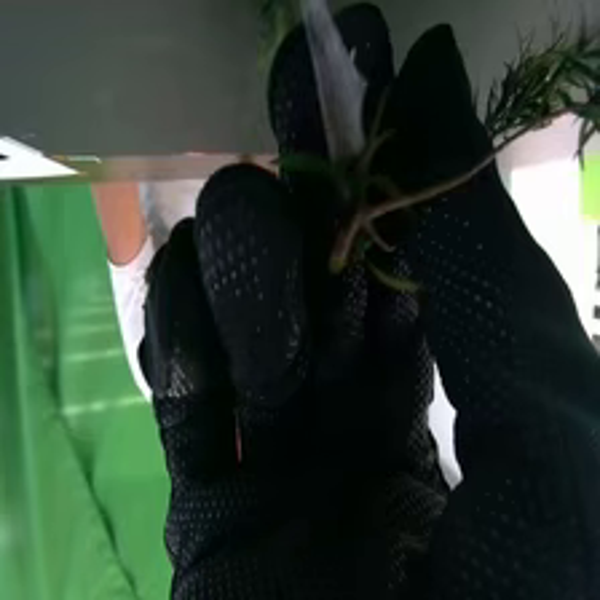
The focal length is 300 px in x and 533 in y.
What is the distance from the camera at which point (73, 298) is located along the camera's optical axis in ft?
3.622

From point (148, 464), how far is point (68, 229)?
588mm

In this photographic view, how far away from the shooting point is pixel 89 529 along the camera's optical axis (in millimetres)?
1170

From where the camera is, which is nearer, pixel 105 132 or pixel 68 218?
pixel 105 132

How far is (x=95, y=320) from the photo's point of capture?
3.709 feet

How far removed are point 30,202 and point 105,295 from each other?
293 millimetres

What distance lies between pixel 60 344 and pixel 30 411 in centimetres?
15.8

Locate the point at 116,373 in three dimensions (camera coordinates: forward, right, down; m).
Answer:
(1.169, -0.724, 0.166)

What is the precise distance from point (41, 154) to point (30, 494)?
4.045 ft

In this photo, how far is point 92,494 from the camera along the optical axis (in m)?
1.170

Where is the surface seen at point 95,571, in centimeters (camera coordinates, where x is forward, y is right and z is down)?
(118.8, -82.3, 61.1)

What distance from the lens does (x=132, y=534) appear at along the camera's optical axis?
4.029ft

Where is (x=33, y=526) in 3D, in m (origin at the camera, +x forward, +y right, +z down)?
(1.088, -0.975, 0.466)

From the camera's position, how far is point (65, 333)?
1.102 meters

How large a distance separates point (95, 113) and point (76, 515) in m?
1.333

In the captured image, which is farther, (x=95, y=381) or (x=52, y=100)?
(x=95, y=381)

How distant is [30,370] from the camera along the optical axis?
1.065 m

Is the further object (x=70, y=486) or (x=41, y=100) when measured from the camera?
(x=70, y=486)

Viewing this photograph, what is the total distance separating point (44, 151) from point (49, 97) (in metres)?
0.099

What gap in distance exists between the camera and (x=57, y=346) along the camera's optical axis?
43.09 inches

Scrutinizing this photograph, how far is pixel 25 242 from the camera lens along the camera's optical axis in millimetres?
1054
